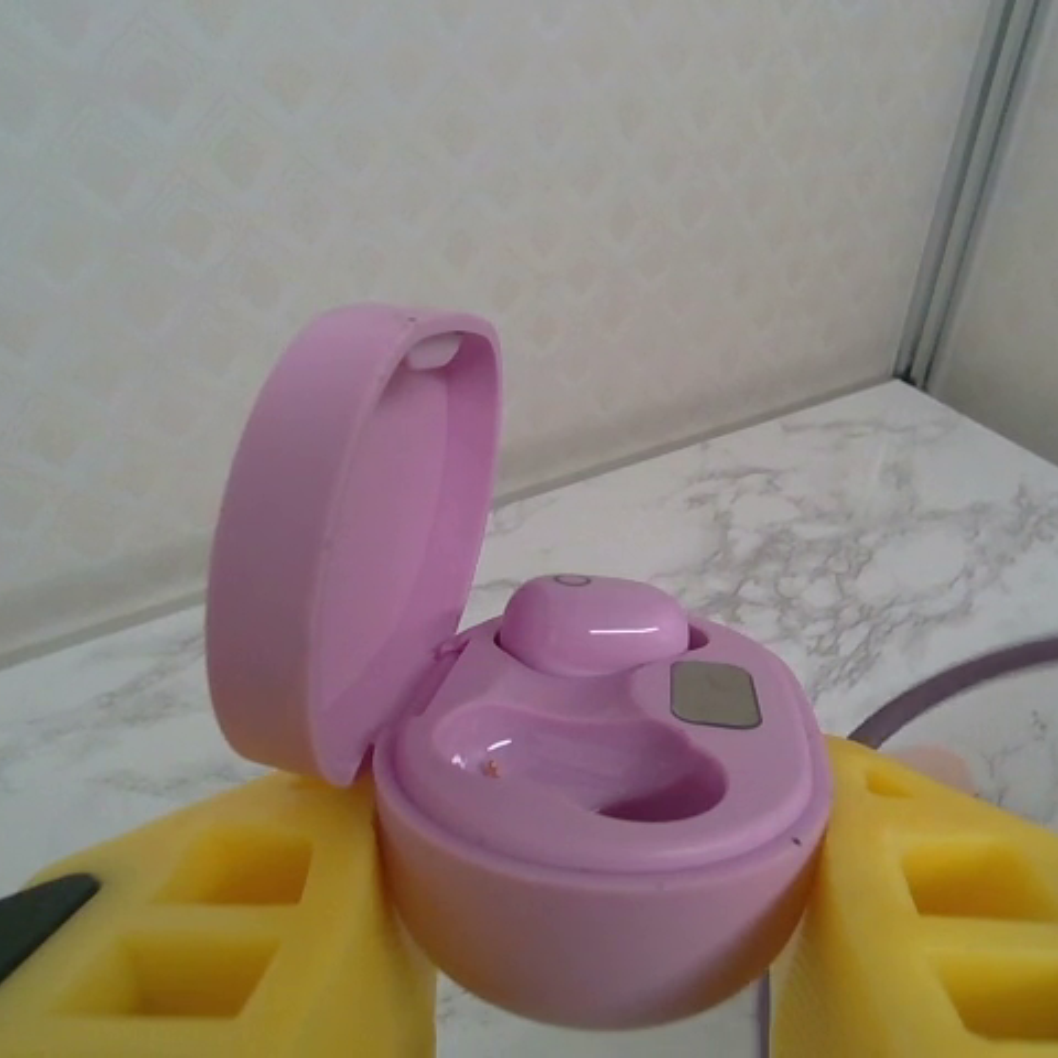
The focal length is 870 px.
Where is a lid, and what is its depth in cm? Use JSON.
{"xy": [347, 408], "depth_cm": 5.9}
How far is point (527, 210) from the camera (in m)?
0.57
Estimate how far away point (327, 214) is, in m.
0.50
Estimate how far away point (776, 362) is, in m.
0.81
